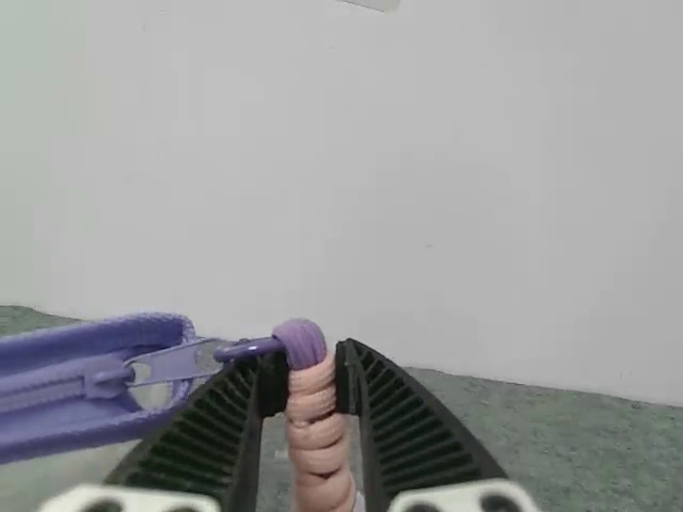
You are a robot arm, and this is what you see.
Point (99, 47) is more remote from the camera than point (308, 390) by 0.308m.
Point (236, 317) has a depth from the camera of 0.489m.
Along the camera's viewing axis, point (637, 62) is 0.430m out.
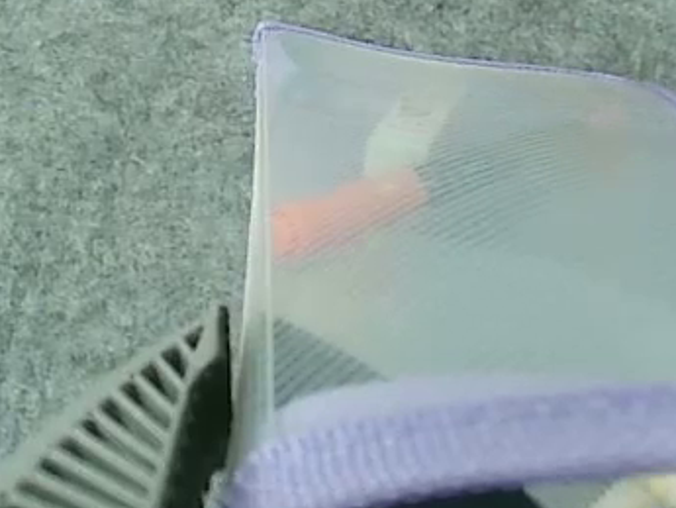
Point (120, 30) is more remote from the camera than point (424, 479) by 0.192m.
Point (622, 65) has a depth from the camera of 0.296m.
Along the camera's viewing axis, point (447, 50) is 0.292m out.
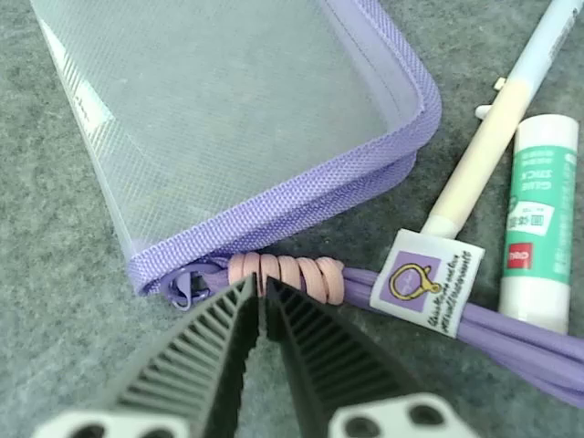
Point (195, 18) is more remote from the camera than the purple strap at (520, 342) by 0.065m.
The pink coil at (287, 275) has a depth from the camera of 0.146m.
Along the camera's viewing axis, point (291, 206) is 0.140m out.
